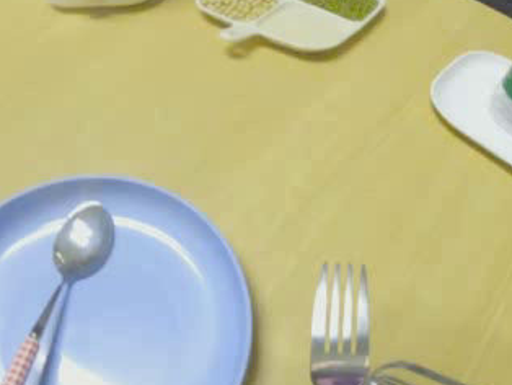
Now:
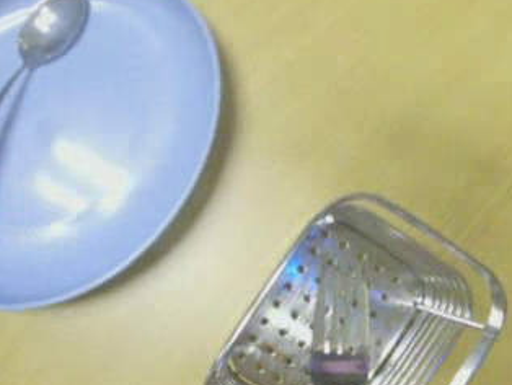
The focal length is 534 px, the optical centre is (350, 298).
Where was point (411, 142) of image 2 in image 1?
[404, 318]
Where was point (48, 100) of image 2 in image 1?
[93, 313]
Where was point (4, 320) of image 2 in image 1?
out of view
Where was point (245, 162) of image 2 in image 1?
[274, 357]
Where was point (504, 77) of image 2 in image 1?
[464, 250]
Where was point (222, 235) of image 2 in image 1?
out of view
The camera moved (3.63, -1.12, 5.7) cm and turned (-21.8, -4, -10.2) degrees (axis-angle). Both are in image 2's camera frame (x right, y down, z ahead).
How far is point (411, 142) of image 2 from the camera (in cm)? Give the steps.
In image 1: (404, 318)
Lens distortion: too large to triangulate
Depth by eye ~ 28.5 cm
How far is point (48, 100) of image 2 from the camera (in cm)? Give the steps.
In image 1: (93, 313)
Lens distortion: too large to triangulate
Depth by eye ~ 24.5 cm
